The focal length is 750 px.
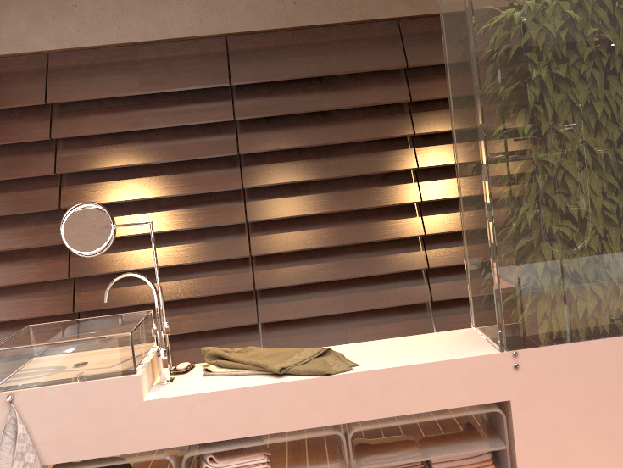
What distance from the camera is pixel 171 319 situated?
13.9ft

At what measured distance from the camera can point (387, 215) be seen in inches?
168

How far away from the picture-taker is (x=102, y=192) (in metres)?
4.16

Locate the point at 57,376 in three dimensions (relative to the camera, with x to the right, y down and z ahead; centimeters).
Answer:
(-73, 41, 224)

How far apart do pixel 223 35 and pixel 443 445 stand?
2698mm

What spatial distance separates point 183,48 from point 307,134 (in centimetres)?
84

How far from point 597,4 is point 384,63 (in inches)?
79.0

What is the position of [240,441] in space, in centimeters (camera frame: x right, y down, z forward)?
(-21, 62, 231)

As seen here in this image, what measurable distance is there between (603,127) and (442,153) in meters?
1.99

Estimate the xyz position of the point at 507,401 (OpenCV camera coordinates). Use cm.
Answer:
(61, 52, 233)

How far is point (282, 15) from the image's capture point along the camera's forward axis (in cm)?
415

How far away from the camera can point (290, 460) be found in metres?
2.42

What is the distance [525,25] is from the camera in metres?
2.18

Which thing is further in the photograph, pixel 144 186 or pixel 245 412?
pixel 144 186

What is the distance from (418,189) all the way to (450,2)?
1.94 meters

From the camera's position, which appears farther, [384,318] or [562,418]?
[384,318]

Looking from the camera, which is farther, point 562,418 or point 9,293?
point 9,293

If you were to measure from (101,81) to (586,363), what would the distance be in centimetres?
297

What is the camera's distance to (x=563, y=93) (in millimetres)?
2205

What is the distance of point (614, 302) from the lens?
7.45 feet

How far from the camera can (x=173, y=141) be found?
13.7 feet
